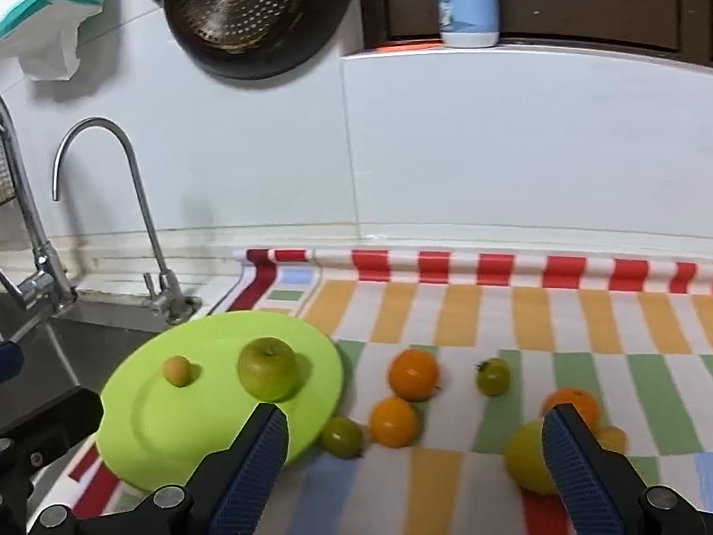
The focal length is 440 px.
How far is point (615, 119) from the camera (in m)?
0.378
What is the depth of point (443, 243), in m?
0.473
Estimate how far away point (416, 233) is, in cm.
48.2
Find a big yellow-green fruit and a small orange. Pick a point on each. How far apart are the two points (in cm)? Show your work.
Big yellow-green fruit: at (524, 462), depth ≈ 23.4 cm
Small orange: at (414, 372), depth ≈ 31.6 cm
Offset across the image ≈ 7.5 cm
Depth offset = 31.6 - 23.4 = 8.2 cm
Straight-line distance = sqrt(offset across the image^2 + depth offset^2) = sqrt(7.5^2 + 8.2^2) = 11.1 cm
